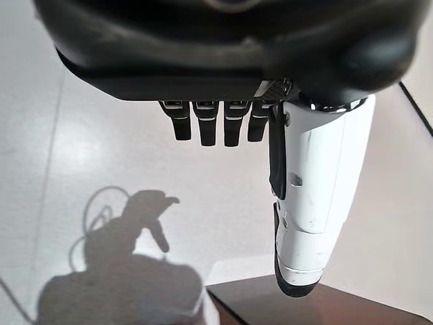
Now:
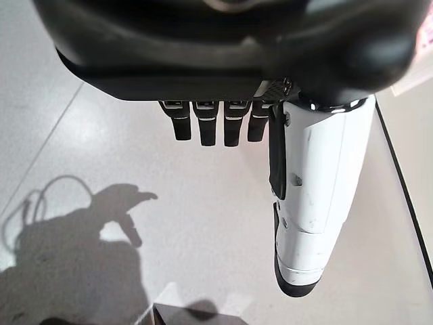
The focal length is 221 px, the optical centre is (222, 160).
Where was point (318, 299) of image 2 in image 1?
[358, 232]
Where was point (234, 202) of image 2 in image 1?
[248, 169]
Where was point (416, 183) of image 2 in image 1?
[422, 89]
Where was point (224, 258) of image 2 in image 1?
[257, 224]
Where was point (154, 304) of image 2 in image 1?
[206, 287]
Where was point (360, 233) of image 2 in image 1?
[380, 157]
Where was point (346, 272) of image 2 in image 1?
[377, 198]
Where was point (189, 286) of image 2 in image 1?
[233, 261]
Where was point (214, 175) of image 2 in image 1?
[221, 151]
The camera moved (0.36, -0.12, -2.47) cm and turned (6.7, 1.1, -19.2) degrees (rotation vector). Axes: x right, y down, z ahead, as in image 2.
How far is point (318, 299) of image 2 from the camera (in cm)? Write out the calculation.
In image 1: (358, 232)
Lens distortion: small
With the camera's turn undone = (358, 232) rotated by (-6.7, -1.1, 19.2) degrees = (323, 303)
Disparity in x = 323 - 318 = 5 px, too small to triangulate
Depth by eye ≈ 78.8 cm
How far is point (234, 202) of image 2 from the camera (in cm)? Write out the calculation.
In image 1: (248, 169)
Lens distortion: small
With the camera's turn undone = (248, 169) rotated by (-6.7, -1.1, 19.2) degrees = (235, 202)
Disparity in x = 235 - 234 = 1 px, too small to triangulate
Depth by eye ≈ 75.3 cm
